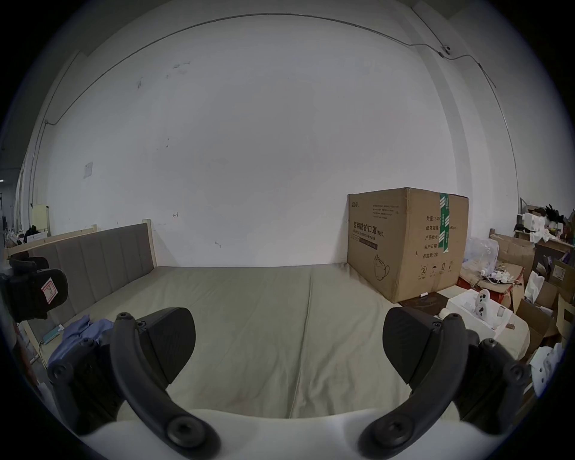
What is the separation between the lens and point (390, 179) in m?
1.124

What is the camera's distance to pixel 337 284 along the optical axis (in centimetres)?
85.0

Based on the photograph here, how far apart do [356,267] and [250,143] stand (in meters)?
1.088

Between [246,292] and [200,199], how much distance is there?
723 millimetres

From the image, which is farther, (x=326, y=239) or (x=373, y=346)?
(x=326, y=239)

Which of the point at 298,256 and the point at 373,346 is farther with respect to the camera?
the point at 298,256

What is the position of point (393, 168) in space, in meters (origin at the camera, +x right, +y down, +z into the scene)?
(0.833, -0.487, 1.112)

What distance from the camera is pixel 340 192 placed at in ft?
3.715

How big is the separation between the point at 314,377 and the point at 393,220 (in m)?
0.657

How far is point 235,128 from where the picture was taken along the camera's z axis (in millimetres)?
1018

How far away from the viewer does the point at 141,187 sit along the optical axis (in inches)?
39.88

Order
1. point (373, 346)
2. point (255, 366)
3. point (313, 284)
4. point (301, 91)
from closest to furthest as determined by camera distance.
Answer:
point (255, 366) < point (373, 346) < point (313, 284) < point (301, 91)

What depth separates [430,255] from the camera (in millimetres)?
584

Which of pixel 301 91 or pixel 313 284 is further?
pixel 301 91

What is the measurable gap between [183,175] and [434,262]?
1.599m

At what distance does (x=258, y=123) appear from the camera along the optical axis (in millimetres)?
1024

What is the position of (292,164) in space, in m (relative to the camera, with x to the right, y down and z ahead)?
(0.031, -0.439, 1.083)

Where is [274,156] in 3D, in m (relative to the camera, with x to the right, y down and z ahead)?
(-0.085, -0.495, 1.068)

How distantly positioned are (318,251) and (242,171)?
76.0 cm

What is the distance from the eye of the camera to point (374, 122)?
1044mm

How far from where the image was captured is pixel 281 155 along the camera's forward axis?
1.070m

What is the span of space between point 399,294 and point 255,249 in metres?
0.908

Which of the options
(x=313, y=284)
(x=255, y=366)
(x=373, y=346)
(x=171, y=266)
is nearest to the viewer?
(x=255, y=366)
